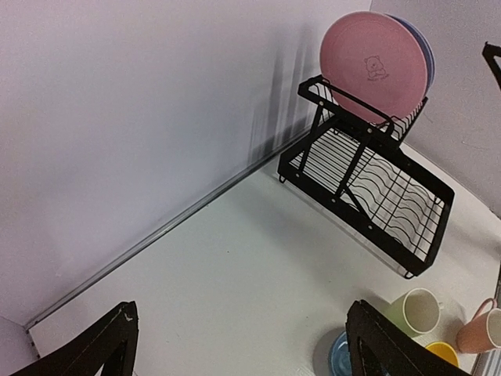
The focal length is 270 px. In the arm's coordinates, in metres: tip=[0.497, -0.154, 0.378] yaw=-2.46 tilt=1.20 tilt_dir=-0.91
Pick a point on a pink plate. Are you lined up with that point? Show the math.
Pink plate: at (371, 56)
Spot straight below the gripper: (231, 371)
Offset right in the picture ≈ 0.218 m
Offset up in the picture ≈ 0.392 m
Picture right, in the arm's axes = (cos(yaw), sin(yaw)) = (cos(-2.46), sin(-2.46)) = (-0.777, -0.630)
Picture up, in the arm's axes = (-sin(yaw), cos(yaw)) = (0.630, -0.777)
Move = offset right × picture right + offset up × picture up = 0.218 × (-0.777, -0.630) + 0.392 × (0.630, -0.777) = (0.078, -0.442) m
Goal = tip + move = (0.497, -0.154) + (0.078, -0.442) = (0.575, -0.596) m
Distance to move = √(0.078² + (-0.442)²) = 0.449 m
Lined up (within 0.02 m)? 0.449 ≥ 0.02, so no
